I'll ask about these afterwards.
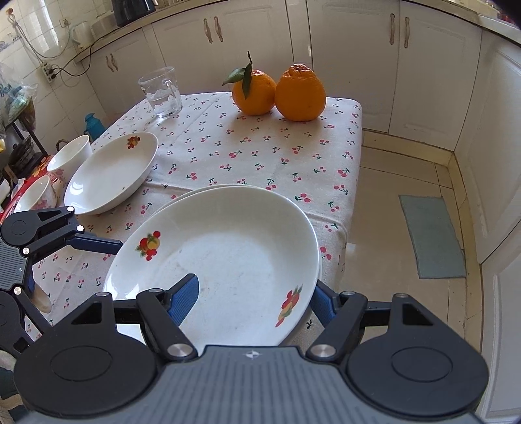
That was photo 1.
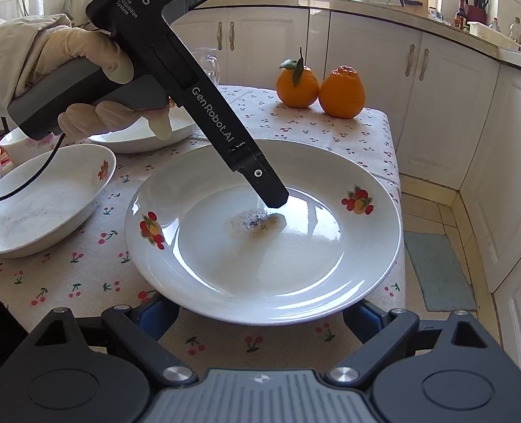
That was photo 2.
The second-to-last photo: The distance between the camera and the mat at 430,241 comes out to 29.1 inches.
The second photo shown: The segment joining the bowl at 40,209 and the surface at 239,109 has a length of 13.6 inches.
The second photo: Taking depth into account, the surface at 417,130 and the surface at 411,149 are 3.9 inches apart.
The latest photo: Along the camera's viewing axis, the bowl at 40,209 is 8.9 inches out.
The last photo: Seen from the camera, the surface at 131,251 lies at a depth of 5.0 inches.
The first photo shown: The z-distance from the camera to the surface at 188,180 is 12.2 inches.
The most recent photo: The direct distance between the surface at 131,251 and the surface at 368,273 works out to 4.6 inches.
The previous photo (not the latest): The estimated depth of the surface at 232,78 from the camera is 12.6 inches.
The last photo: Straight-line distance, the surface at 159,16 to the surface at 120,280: 6.6 inches.
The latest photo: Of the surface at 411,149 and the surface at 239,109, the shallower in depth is the surface at 239,109.
